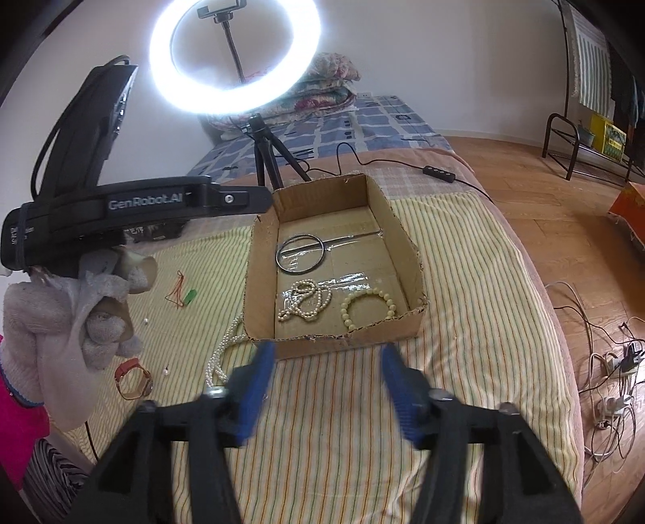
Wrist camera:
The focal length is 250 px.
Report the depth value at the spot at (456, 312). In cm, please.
24.9 cm or so.
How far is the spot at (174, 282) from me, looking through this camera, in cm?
Depth: 38.8 cm.
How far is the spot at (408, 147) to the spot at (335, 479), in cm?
Approximately 70.4 cm.
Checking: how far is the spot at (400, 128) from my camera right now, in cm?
The camera is 72.2 cm from the spot at (400, 128).
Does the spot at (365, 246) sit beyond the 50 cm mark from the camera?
No.
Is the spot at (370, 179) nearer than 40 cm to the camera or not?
Yes.
